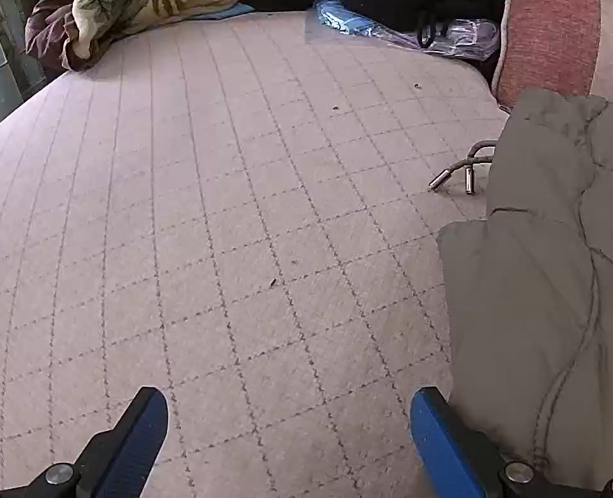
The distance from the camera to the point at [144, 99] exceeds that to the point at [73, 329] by 16 cm.
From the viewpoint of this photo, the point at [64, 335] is 20 cm away.
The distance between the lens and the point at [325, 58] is 40 cm.
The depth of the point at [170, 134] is 32 cm.
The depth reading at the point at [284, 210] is 26 cm.
